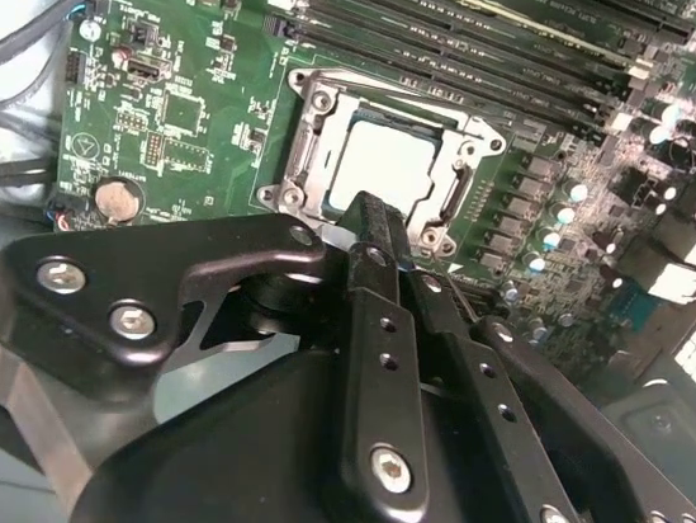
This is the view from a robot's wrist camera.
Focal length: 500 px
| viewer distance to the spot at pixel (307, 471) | 0.07 meters. |
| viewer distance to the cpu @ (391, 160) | 0.23 meters. |
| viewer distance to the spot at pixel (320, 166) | 0.23 meters. |
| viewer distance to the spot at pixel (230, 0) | 0.20 meters. |
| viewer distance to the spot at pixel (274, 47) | 0.21 meters. |
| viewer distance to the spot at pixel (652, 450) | 0.22 meters. |
